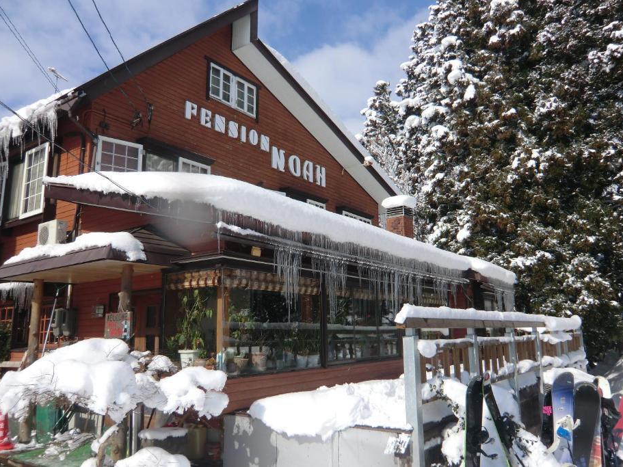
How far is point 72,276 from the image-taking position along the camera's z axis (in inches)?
334

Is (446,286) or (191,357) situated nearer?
(191,357)

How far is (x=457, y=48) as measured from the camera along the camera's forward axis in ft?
67.4

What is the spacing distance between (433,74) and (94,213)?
54.7 feet

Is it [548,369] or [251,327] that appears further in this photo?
[548,369]

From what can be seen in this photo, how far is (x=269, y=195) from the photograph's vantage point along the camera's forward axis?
699cm

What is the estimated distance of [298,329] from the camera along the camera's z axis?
27.1 ft

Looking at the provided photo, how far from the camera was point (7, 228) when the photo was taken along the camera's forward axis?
1087cm

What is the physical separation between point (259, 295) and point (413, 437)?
3.44 metres

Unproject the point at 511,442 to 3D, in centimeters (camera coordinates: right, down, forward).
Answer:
(218, 228, 544)

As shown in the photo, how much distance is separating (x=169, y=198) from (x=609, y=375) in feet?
57.1

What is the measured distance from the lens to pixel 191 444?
21.0ft

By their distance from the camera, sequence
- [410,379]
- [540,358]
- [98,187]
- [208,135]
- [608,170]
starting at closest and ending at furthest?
[410,379] < [98,187] < [540,358] < [208,135] < [608,170]

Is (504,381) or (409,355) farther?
(504,381)

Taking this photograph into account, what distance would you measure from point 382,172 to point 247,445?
40.7 feet

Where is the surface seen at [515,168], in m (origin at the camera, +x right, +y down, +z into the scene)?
(6.89, -2.19, 16.87)

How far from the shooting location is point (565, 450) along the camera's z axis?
6311 mm

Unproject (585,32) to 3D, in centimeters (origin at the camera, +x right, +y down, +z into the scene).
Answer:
(892, -656, 1621)

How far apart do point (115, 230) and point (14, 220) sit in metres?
3.85

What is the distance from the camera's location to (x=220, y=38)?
508 inches

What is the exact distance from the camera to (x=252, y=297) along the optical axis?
7.44 m

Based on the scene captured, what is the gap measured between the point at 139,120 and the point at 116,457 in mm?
6852

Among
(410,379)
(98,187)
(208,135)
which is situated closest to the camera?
(410,379)
